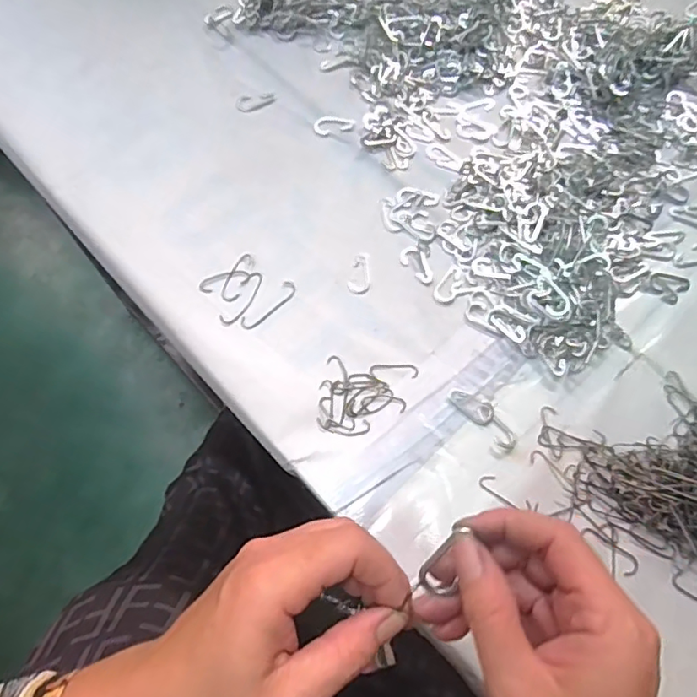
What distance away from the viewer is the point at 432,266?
459 mm

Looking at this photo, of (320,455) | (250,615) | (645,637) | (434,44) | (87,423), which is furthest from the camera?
(87,423)

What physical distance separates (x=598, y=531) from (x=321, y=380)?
0.224 metres

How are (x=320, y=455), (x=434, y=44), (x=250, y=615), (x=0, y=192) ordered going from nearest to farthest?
(x=250, y=615), (x=320, y=455), (x=434, y=44), (x=0, y=192)

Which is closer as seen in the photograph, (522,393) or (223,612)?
(223,612)

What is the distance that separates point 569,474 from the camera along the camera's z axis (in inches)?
15.50

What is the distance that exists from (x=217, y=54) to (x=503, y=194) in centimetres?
32.4

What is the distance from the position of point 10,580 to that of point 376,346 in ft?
3.649

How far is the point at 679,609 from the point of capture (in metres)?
0.367

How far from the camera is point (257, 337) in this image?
431mm

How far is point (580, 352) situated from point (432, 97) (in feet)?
0.949

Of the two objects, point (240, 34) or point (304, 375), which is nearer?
point (304, 375)

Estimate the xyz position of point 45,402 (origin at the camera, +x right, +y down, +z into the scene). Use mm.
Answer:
(-680, 120, 1228)

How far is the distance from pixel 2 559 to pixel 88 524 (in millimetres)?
182

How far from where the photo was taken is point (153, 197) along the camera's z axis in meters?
0.494

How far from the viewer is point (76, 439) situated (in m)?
1.204

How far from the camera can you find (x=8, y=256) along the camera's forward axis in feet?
4.577

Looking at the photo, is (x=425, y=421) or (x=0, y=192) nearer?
(x=425, y=421)

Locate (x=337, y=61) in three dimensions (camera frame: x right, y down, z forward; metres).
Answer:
(-0.011, -0.291, 0.554)

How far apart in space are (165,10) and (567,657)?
2.203 feet

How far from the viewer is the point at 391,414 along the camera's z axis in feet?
1.335

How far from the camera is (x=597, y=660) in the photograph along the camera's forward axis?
18.8 centimetres

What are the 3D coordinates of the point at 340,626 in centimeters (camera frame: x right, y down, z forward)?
(-0.3, 11.6, 22.8)
